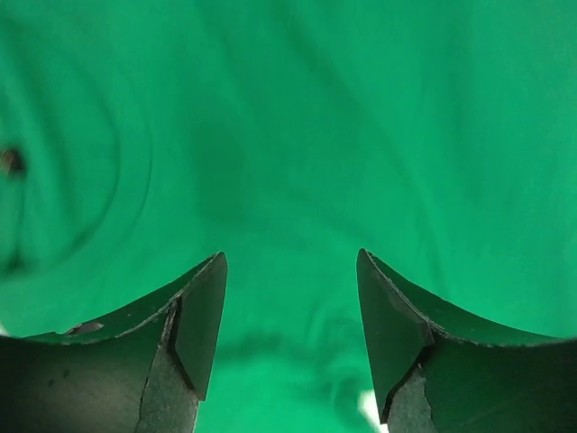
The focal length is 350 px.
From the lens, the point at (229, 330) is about 24.5 centimeters away.
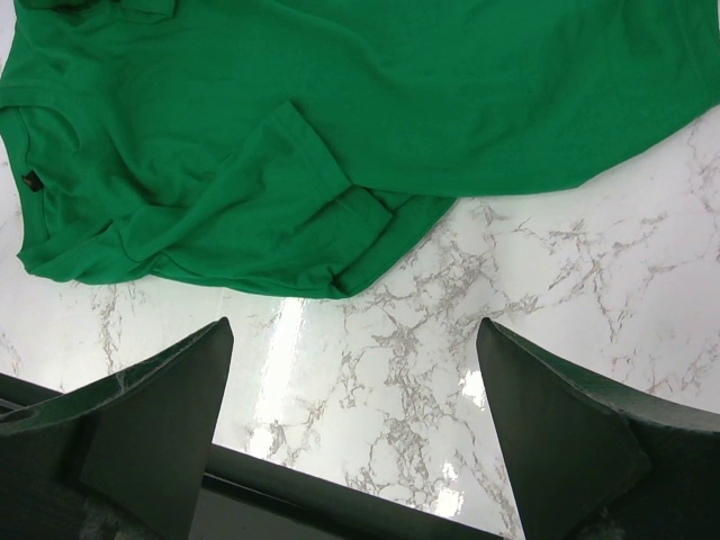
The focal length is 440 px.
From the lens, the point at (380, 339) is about 32.6 centimeters away.
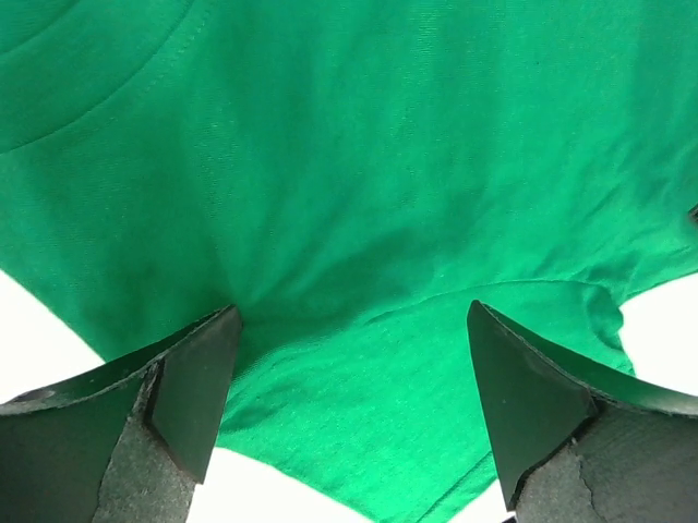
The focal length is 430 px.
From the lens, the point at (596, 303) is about 21.3 centimeters away.
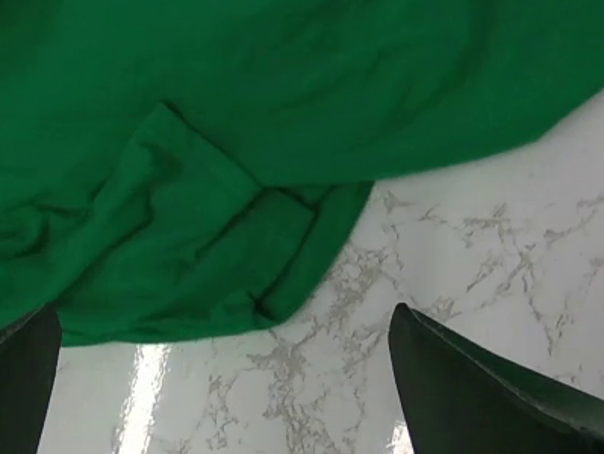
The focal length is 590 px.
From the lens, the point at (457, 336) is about 12.3 centimeters away.
